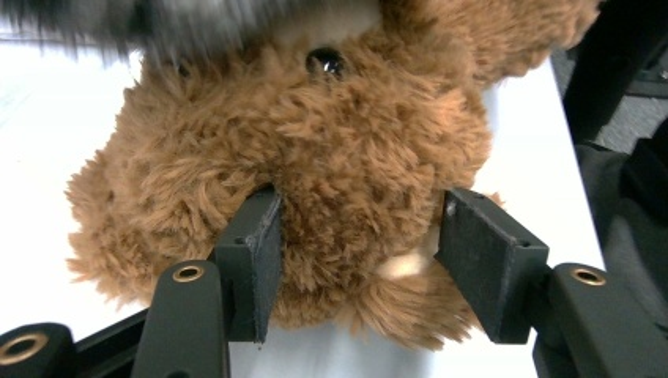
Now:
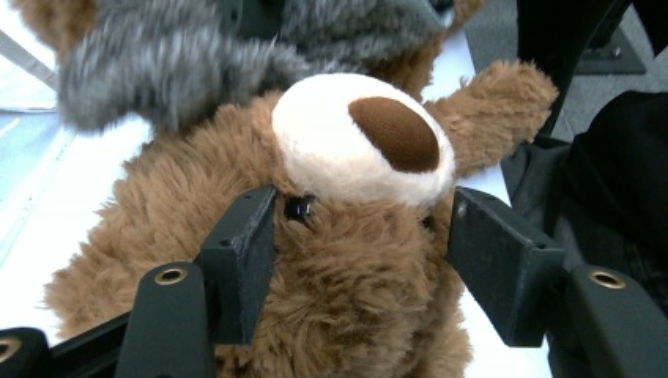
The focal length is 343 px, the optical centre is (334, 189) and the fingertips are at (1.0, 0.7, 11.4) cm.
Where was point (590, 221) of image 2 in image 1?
[649, 222]
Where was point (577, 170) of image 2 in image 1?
[643, 172]
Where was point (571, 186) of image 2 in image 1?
[635, 187]
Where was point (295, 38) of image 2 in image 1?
out of view
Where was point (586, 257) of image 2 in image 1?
[643, 257]
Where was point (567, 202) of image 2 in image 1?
[624, 203]
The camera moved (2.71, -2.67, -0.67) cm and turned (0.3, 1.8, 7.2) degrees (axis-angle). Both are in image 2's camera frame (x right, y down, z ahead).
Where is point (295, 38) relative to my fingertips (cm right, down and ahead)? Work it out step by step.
In image 1: out of view, so can't triangulate
Estimated depth ≈ 12.1 cm
Right of the camera = (x − centre x) × depth ÷ focal length = (295 − 334) × 12.1 ÷ 343 = -1.4 cm
Down from the camera = (y − centre y) × depth ÷ focal length = (38 − 189) × 12.1 ÷ 343 = -5.3 cm
From the fingertips = (right, down, depth) − fingertips = (-1.4, -5.3, 12.1) − (1.0, 0.7, 11.4) = (-2.4, -6.0, 0.7) cm
Between the fingers? no
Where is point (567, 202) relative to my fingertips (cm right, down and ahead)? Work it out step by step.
In image 1: (624, 203)
Lens distortion: small
Without the rotation = (624, 203) rotated by (-0.3, -1.8, -7.2) degrees = (606, 170)
Parallax in x = 606 − 567 = 39 px
Pixels from centre = 606 − 334 = 272 px
Depth = (focal length × move right − pixels from centre × move ahead) ÷ parallax = (343 × 2.71 − 272 × (-0.67)) ÷ 39 = (929.53 − (-182.24)) ÷ 39 = 1111.77 ÷ 39 = 28.5 cm
Right of the camera ≈ 19.6 cm
Down from the camera ≈ 1.1 cm
From the fingertips = (right, down, depth) − fingertips = (19.6, 1.1, 28.5) − (1.0, 0.7, 11.4) = (18.6, 0.4, 17.1) cm
Between the fingers? no
